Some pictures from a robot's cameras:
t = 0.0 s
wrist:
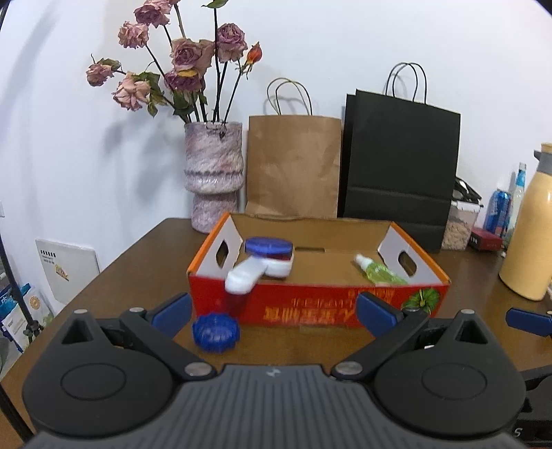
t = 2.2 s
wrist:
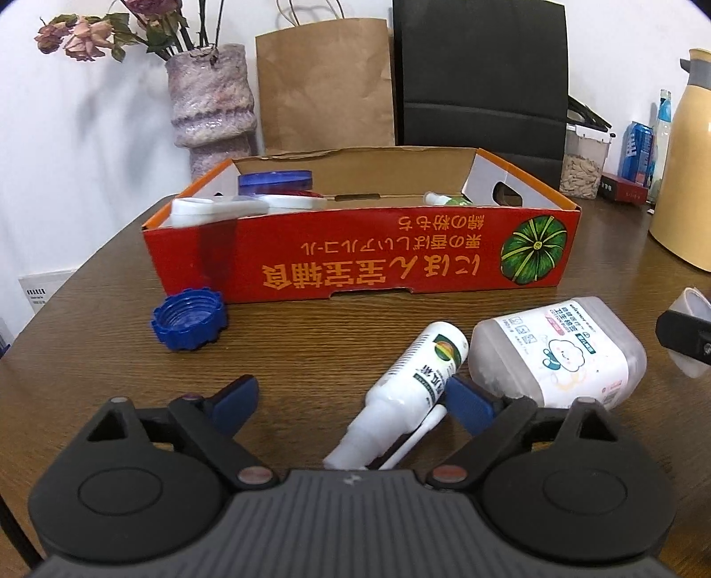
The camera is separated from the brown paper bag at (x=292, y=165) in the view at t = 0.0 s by 53.0 centimetres.
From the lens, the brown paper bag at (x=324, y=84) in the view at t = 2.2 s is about 40.3 centimetres away.
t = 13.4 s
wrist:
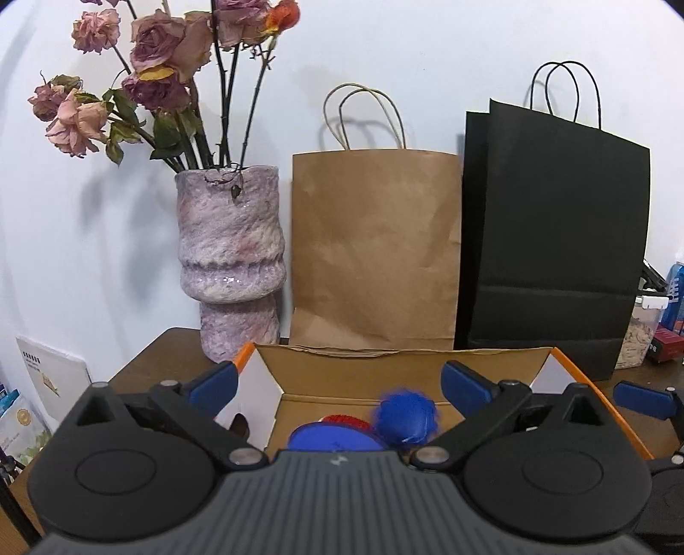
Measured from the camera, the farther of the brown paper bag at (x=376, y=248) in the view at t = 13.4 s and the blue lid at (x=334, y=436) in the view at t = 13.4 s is the brown paper bag.
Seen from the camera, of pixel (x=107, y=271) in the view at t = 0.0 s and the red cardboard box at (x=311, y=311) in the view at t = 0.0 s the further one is pixel (x=107, y=271) in the view at t = 0.0 s.
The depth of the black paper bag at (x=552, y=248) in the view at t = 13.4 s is 29.1 centimetres.
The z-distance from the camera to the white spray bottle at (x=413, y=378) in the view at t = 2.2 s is 14.3 centimetres.
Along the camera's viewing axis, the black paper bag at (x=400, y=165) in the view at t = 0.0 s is 46.6 centimetres out.
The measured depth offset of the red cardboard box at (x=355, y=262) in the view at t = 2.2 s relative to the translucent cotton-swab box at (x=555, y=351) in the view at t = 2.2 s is 9.1 centimetres.
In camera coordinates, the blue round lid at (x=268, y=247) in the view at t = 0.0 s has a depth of 33.4 centimetres.
